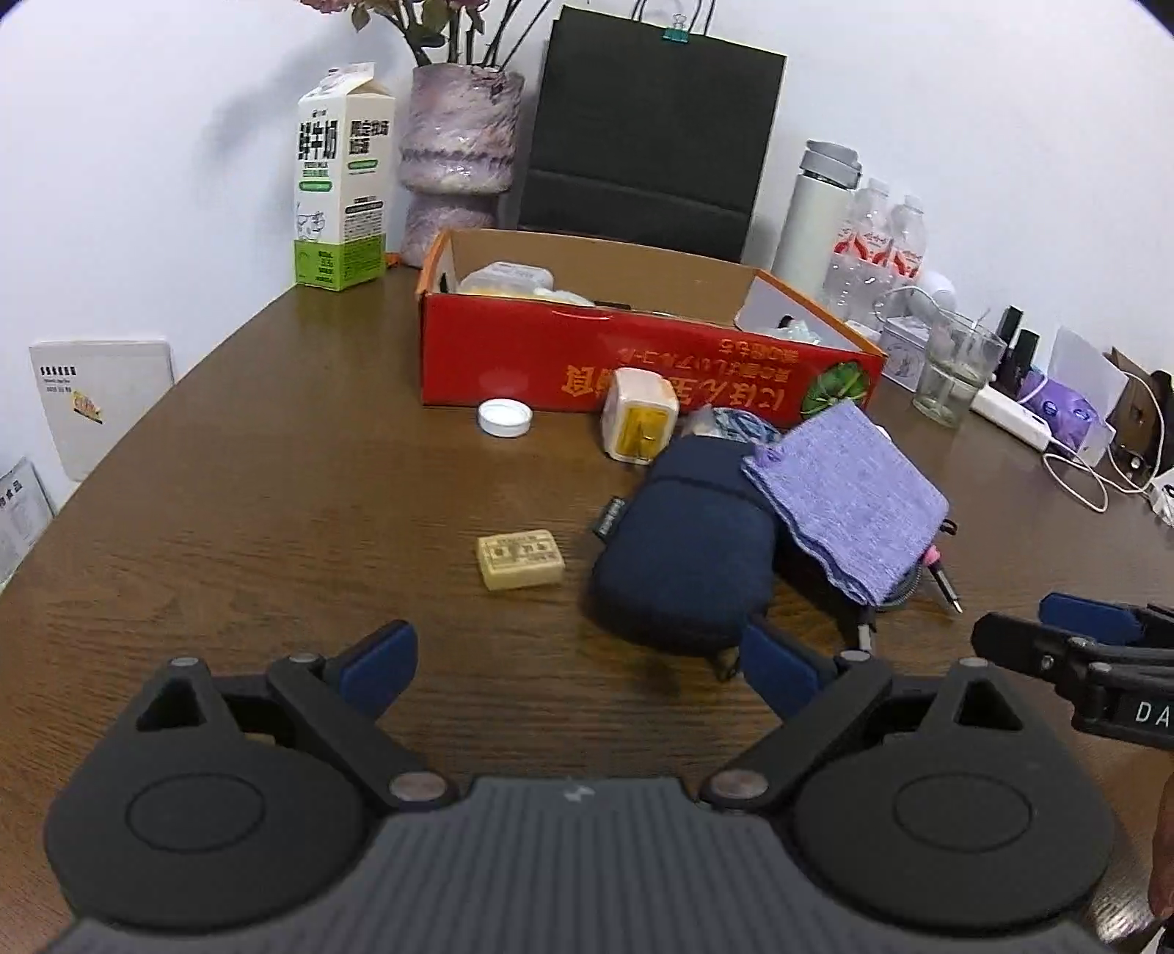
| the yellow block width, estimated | 24 mm |
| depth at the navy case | 202 mm |
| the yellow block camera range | 214 mm |
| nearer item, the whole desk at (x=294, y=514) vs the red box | the whole desk |
